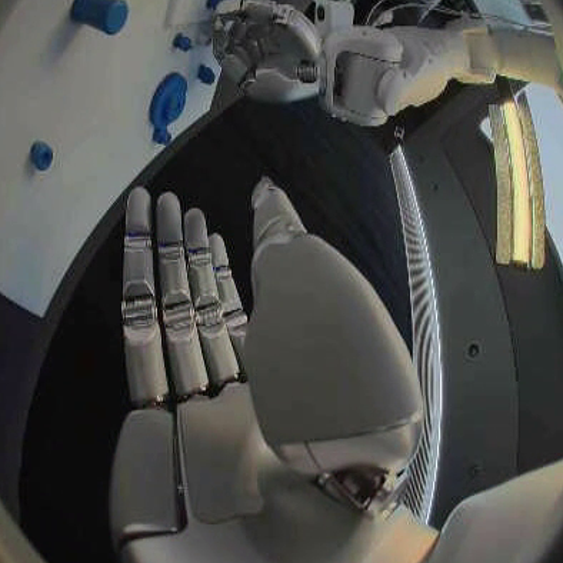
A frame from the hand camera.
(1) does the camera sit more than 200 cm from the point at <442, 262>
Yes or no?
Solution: no
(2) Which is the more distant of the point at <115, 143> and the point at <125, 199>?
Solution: point at <125, 199>
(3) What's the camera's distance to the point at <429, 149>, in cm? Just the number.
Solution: 156.0
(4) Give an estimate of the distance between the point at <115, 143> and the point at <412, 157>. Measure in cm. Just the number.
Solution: 258.9
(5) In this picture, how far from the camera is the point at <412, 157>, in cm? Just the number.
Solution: 177.0
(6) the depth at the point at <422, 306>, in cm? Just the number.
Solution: 115.7
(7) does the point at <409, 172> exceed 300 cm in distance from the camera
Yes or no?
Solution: no
